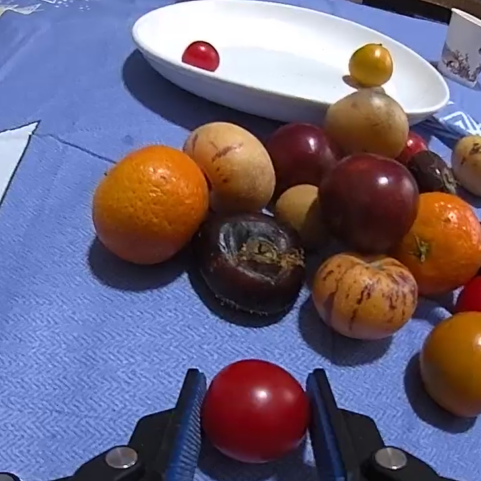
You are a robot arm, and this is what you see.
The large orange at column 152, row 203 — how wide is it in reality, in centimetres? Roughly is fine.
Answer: Approximately 5 centimetres.
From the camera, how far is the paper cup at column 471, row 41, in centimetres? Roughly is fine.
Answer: Approximately 35 centimetres.
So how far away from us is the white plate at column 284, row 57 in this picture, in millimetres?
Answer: Approximately 319 millimetres.
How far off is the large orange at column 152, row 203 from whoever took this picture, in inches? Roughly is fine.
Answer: Approximately 5 inches.
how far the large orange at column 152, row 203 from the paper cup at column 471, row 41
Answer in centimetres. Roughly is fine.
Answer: Approximately 43 centimetres.
